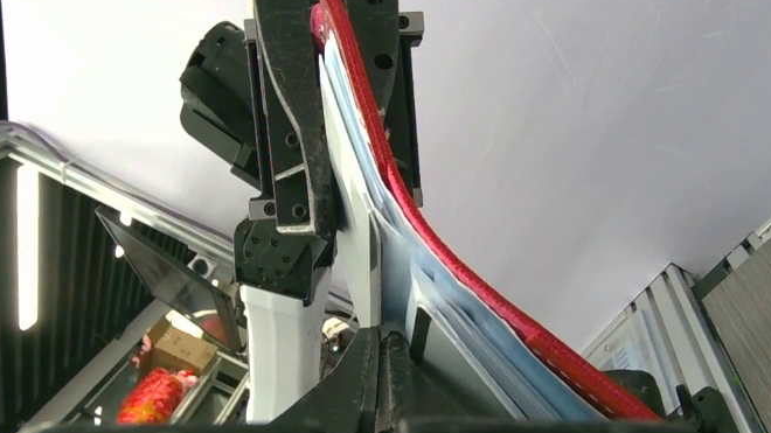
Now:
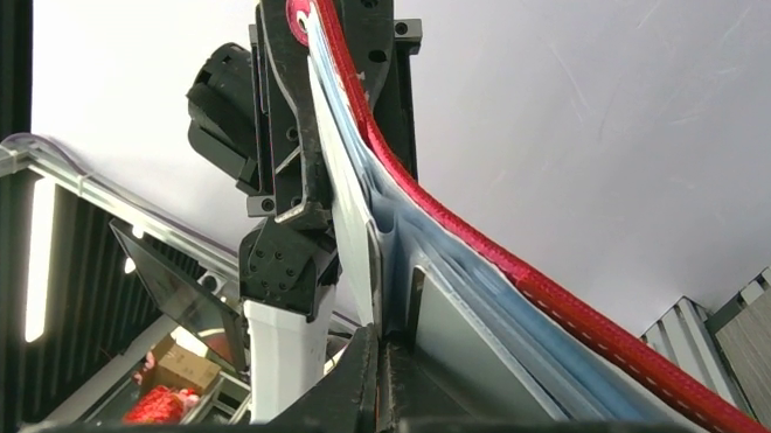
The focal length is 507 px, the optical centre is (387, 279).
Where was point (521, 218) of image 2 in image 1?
[509, 191]
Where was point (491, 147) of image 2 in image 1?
[477, 120]
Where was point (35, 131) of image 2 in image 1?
[13, 118]
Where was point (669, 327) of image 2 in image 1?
[658, 294]
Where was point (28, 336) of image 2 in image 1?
[22, 324]
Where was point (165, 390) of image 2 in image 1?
[163, 372]
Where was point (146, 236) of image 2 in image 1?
[134, 222]
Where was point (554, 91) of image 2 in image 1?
[539, 61]
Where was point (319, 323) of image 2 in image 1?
[316, 306]
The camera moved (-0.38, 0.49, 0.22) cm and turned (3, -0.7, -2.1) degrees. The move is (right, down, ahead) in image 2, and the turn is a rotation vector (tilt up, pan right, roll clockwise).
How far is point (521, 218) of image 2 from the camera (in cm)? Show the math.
Same point in image 1: (509, 191)
Lens distortion: small
Without the rotation = (509, 191) rotated by (-3, 0.7, 2.1) degrees = (517, 223)
Parallax in y = 223 - 218 = 5 px, too small to triangulate
Estimated depth ≈ 64.3 cm
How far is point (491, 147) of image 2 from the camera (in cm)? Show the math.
Same point in image 1: (477, 120)
Lens distortion: small
Without the rotation = (477, 120) rotated by (-3, 0.7, 2.1) degrees = (487, 152)
Parallax in y = 152 - 147 = 5 px, too small to triangulate
Estimated depth ≈ 60.6 cm
